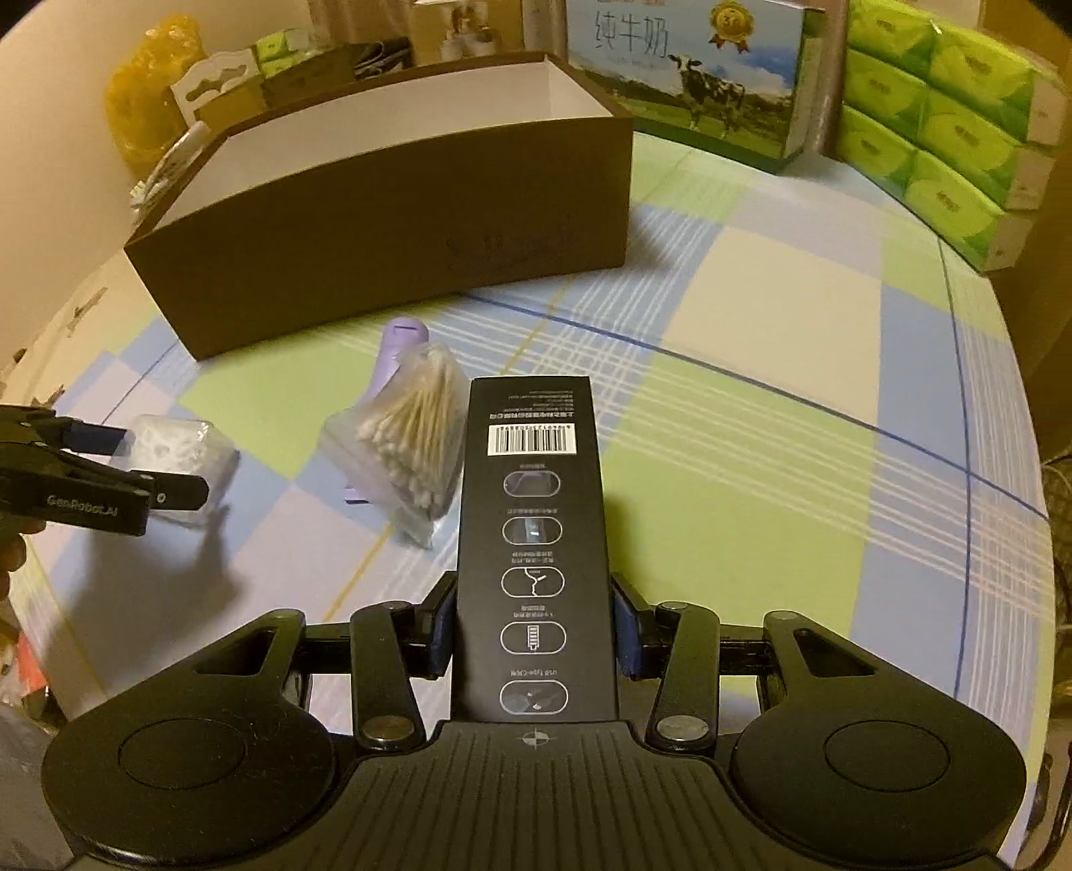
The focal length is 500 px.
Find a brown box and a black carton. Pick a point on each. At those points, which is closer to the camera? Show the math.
Brown box: at (407, 185), depth ≈ 25.0 cm
Black carton: at (534, 657), depth ≈ 10.4 cm
Depths: 10.4 < 25.0
Answer: black carton
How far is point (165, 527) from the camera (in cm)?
23.7
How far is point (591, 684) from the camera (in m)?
0.100
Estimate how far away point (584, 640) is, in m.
0.107
